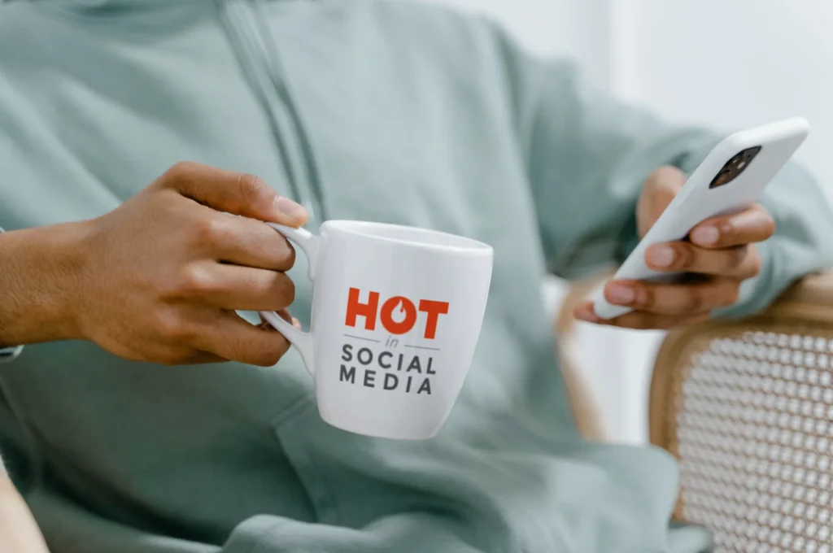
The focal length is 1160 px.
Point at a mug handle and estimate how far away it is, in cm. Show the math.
Location: (273, 317)
Endpoints: (298, 229), (307, 369)
Size in the image = √((307 − 298)² + (369 − 229)²) = 140 px
True size ≈ 6.6 cm
Depth = focal length × true size / size in the image = 1160 × 6.6 / 140 = 54.7 cm
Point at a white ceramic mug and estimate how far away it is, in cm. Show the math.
Location: (389, 324)
Endpoints: (385, 437), (392, 226)
Size in the image = √((392 − 385)² + (437 − 226)²) = 211 px
True size ≈ 9.6 cm
Depth = focal length × true size / size in the image = 1160 × 9.6 / 211 = 52.8 cm
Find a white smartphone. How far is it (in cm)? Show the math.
Location: (713, 194)
Endpoints: (593, 307), (801, 117)
Size in the image = √((801 − 593)² + (307 − 117)²) = 282 px
True size ≈ 14.8 cm
Depth = focal length × true size / size in the image = 1160 × 14.8 / 282 = 60.9 cm
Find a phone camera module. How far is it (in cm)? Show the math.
Location: (734, 167)
Endpoints: (709, 187), (759, 145)
Size in the image = √((759 − 709)² + (187 − 145)²) = 65 px
True size ≈ 3.3 cm
Depth = focal length × true size / size in the image = 1160 × 3.3 / 65 = 58.9 cm
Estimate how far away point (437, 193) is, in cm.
75.8
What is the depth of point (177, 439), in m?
0.649
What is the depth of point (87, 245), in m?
0.532
